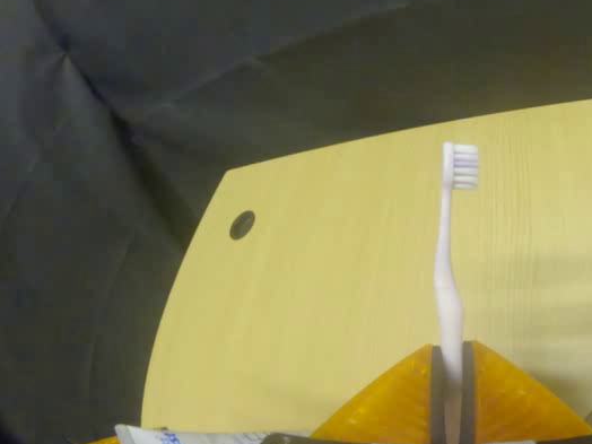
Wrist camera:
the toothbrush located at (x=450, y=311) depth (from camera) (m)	0.135
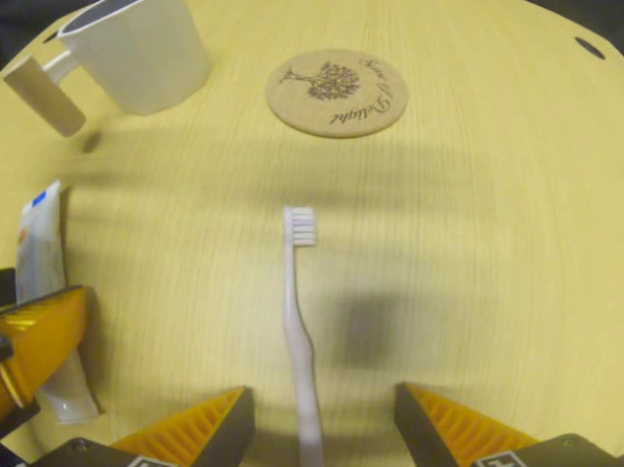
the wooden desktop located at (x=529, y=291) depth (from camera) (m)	0.151
